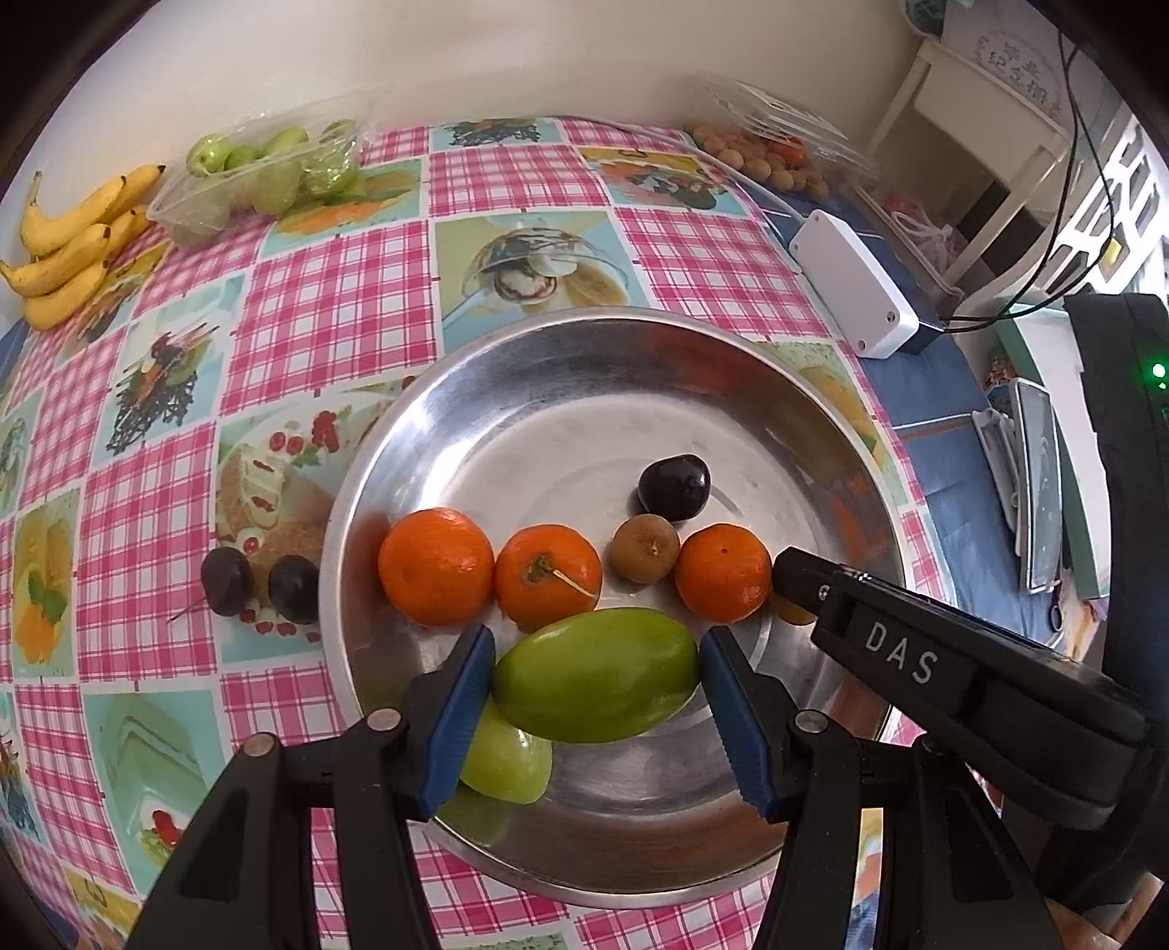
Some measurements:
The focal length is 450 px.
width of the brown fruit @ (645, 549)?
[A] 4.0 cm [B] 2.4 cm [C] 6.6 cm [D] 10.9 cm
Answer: [B]
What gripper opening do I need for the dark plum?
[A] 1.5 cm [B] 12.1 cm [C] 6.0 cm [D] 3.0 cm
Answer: [D]
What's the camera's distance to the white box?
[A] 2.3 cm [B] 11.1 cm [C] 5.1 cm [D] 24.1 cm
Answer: [D]
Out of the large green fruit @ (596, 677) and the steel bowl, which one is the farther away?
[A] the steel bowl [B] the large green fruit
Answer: [A]
